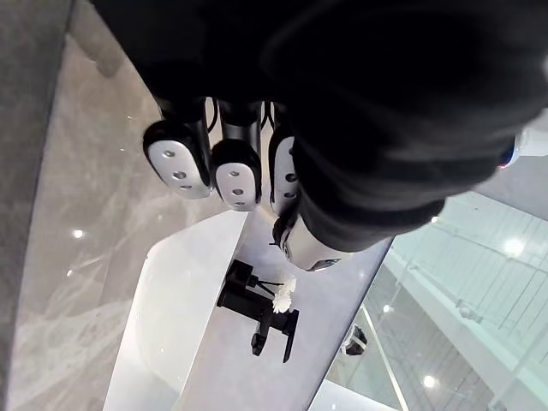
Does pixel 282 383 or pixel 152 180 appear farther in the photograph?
pixel 282 383

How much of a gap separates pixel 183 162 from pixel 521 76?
93 millimetres

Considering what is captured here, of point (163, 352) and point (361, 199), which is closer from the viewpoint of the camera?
point (361, 199)

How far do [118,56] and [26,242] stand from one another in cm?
6.0

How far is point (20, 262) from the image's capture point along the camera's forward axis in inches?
2.82

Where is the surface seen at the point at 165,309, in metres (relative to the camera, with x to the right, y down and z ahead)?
(-0.209, 0.166, 0.461)

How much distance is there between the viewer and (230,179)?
10.1 cm

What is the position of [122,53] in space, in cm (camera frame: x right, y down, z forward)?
(-4.8, -4.9, 7.7)

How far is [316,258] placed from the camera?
0.110 meters

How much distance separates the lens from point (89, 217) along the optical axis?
91mm

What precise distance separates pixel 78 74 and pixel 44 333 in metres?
0.089

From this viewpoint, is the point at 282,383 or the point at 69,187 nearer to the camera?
the point at 69,187

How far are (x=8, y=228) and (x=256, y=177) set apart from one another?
7.3 centimetres

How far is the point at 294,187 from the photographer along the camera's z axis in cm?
10.3

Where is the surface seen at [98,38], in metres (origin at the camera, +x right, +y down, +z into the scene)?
(-0.049, -0.047, 0.067)

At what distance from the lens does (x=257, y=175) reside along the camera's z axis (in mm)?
101

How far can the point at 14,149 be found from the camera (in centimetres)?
6.1

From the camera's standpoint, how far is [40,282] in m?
0.081

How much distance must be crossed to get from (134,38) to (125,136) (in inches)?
1.75

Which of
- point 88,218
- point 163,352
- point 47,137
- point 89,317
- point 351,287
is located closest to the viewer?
point 47,137

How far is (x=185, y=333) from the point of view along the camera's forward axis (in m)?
0.486

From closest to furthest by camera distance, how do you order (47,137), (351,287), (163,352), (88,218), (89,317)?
(47,137), (88,218), (89,317), (163,352), (351,287)

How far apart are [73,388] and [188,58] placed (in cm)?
15.9
